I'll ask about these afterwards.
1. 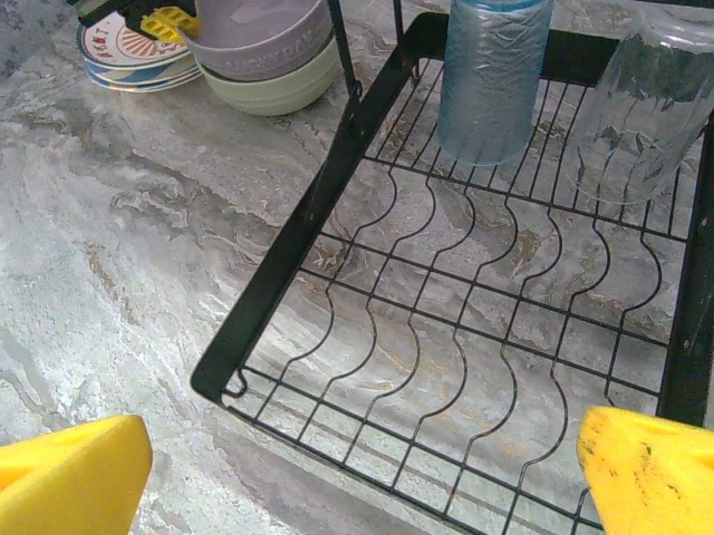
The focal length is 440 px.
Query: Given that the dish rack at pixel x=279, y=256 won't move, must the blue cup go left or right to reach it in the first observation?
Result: left
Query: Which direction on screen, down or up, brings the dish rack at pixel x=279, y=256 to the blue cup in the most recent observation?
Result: up
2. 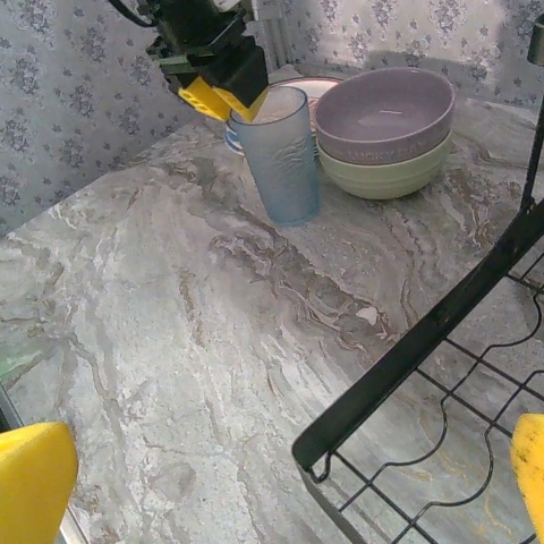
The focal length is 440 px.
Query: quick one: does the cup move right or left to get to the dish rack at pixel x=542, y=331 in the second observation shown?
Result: right
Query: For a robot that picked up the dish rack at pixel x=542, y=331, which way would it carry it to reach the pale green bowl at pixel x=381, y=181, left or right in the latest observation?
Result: left
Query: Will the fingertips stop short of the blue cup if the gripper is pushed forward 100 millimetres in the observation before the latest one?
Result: Yep.
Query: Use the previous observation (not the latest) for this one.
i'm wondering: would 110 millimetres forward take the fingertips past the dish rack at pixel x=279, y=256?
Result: Nope.
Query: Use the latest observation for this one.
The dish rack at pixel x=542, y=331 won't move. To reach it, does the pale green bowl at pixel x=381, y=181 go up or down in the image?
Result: down
